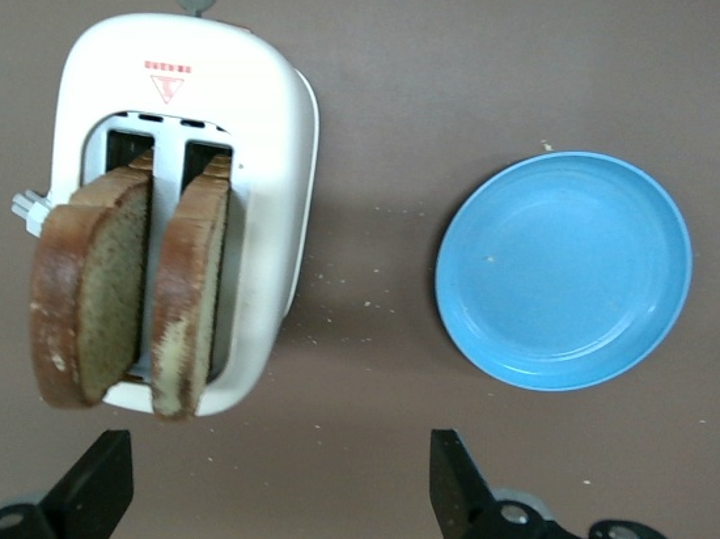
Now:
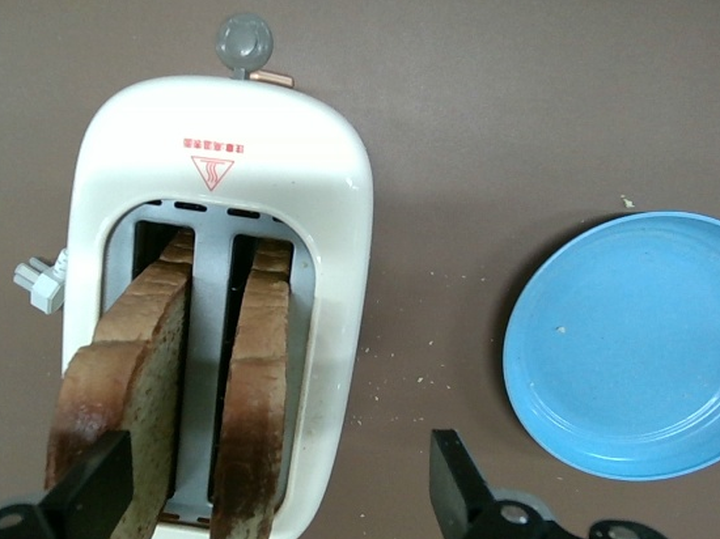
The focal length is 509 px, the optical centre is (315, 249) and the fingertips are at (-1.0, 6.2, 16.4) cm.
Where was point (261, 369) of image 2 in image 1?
[192, 221]
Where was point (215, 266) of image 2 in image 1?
[171, 167]
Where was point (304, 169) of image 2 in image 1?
[239, 86]
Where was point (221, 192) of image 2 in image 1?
[174, 106]
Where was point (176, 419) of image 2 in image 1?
[139, 297]
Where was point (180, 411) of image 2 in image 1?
[143, 291]
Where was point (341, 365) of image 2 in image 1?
[272, 247]
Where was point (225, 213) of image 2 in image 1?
[178, 124]
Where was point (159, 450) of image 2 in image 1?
[123, 312]
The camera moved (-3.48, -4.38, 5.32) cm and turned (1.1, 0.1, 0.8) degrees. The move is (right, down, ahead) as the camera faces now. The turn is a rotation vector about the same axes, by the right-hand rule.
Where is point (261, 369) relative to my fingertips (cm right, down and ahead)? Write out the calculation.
In image 1: (192, 221)
Lens distortion: small
With the camera's turn undone = (192, 221) rotated by (-1.1, -0.1, -0.8) degrees = (191, 233)
Parallax in y = 233 - 369 = -136 px
Pixels from centre = 233 - 249 = -16 px
Depth = (focal length * move down - pixels from centre * move ahead) / parallax = (509 * (-4.38) - (-16) * 5.32) / (-136) = (-2229.42 - (-85.12)) / (-136) = -2144.3 / (-136) = 15.8 cm
Right of the camera = (x - centre x) * depth / focal length = (261 - 315) * 15.8 / 509 = -1.7 cm
Down from the camera = (y - centre y) * depth / focal length = (369 - 249) * 15.8 / 509 = 3.7 cm
From the fingertips = (right, down, depth) - fingertips = (-1.7, 3.7, 15.8) - (-1.0, 6.2, 16.4) = (-0.7, -2.5, -0.6) cm
Is that point where the fingertips would close? no
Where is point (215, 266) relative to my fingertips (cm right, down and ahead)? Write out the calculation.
In image 1: (171, 167)
Lens distortion: small
With the camera's turn undone = (171, 167) rotated by (-1.1, -0.1, -0.8) degrees = (169, 179)
Parallax in y = 179 - 266 = -87 px
Pixels from centre = 179 - 249 = -70 px
Depth = (focal length * move down - pixels from centre * move ahead) / parallax = (509 * (-4.38) - (-70) * 5.32) / (-87) = (-2229.42 - (-372.4)) / (-87) = -1857.02 / (-87) = 21.3 cm
Right of the camera = (x - centre x) * depth / focal length = (215 - 315) * 21.3 / 509 = -4.2 cm
Down from the camera = (y - centre y) * depth / focal length = (266 - 249) * 21.3 / 509 = 0.7 cm
From the fingertips = (right, down, depth) - fingertips = (-4.2, 0.7, 21.3) - (-1.0, 6.2, 16.4) = (-3.2, -5.5, 4.9) cm
Is that point where the fingertips would close? no
